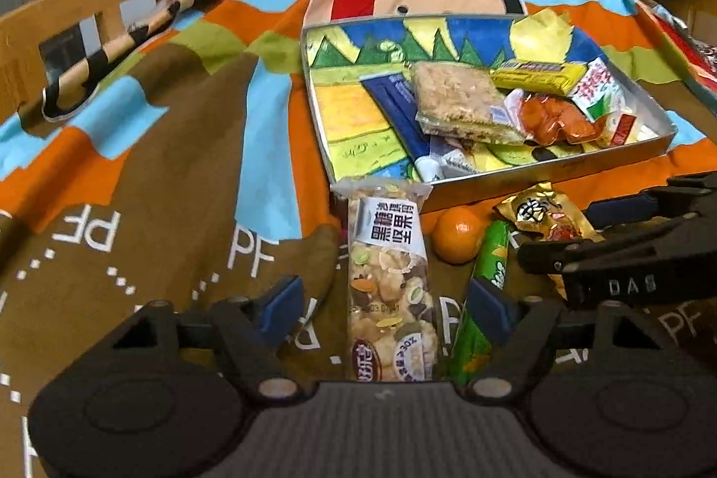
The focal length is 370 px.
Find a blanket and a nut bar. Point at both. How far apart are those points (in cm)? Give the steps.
Blanket: pixel (135, 157), depth ≈ 17.3 cm
Nut bar: pixel (389, 285), depth ≈ 15.0 cm
Offset in the image plane ≈ 15.6 cm
Depth offset = 17.3 - 15.0 = 2.3 cm
Total distance = √(offset in the image plane² + depth offset²) = √(15.6² + 2.3²) = 15.8 cm
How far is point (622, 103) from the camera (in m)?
0.338
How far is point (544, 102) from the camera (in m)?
0.310
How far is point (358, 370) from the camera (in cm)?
12.2
